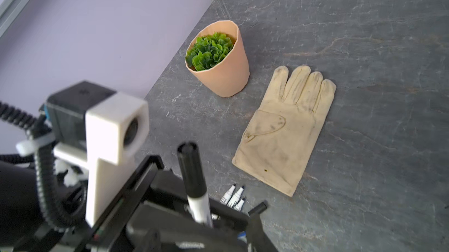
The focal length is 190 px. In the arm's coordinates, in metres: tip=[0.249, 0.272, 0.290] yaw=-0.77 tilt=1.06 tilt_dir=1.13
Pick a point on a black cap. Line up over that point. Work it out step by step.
Black cap: at (189, 161)
Where the gripper would land: (232, 237)
Gap right in the picture: about -0.002 m
Gap up in the picture: about 0.035 m
Picture right, in the arm's axes = (cos(yaw), sin(yaw)) = (cos(-0.77), sin(-0.77)) = (0.718, -0.696)
Picture up, in the arm's axes = (-sin(yaw), cos(yaw)) = (0.696, 0.718)
Move = gap right * picture right + gap up * picture up = -0.002 * (0.718, -0.696) + 0.035 * (0.696, 0.718) = (0.023, 0.027) m
Goal = tip + move = (0.249, 0.272) + (0.023, 0.027) = (0.272, 0.299) m
Distance to move = sqrt(0.023^2 + 0.027^2) = 0.035 m
Lined up before the move (within 0.02 m)? 0.035 >= 0.02, so no
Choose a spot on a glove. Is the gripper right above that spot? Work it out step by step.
Glove: at (280, 136)
Where the gripper would land: (232, 237)
Gap right in the picture: about 0.022 m
Gap up in the picture: about 0.169 m
Picture right, in the arm's axes = (cos(yaw), sin(yaw)) = (cos(-0.77), sin(-0.77)) = (0.718, -0.696)
Picture up, in the arm's axes = (-sin(yaw), cos(yaw)) = (0.696, 0.718)
Move = gap right * picture right + gap up * picture up = 0.022 * (0.718, -0.696) + 0.169 * (0.696, 0.718) = (0.133, 0.106) m
Goal = tip + move = (0.249, 0.272) + (0.133, 0.106) = (0.382, 0.378) m
Distance to move = sqrt(0.133^2 + 0.106^2) = 0.170 m
Lined up (within 0.02 m)? 0.170 >= 0.02, so no
